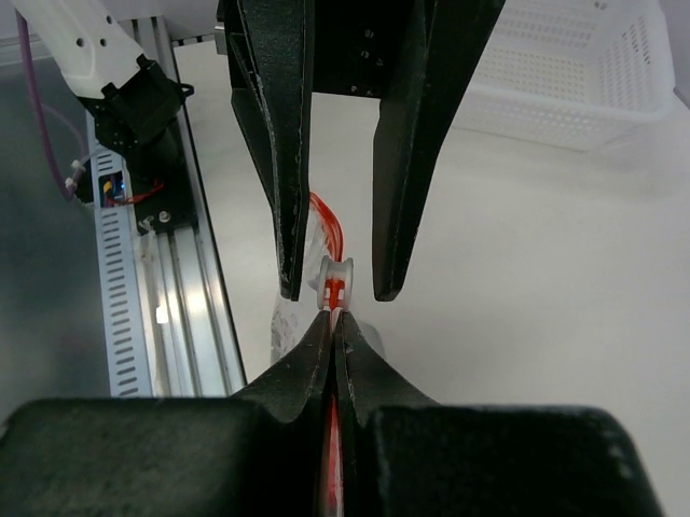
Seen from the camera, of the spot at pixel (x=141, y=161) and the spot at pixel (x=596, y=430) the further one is the spot at pixel (x=141, y=161).
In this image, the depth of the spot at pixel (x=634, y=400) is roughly 43.1 cm.
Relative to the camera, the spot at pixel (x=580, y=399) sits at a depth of 43.0 cm.
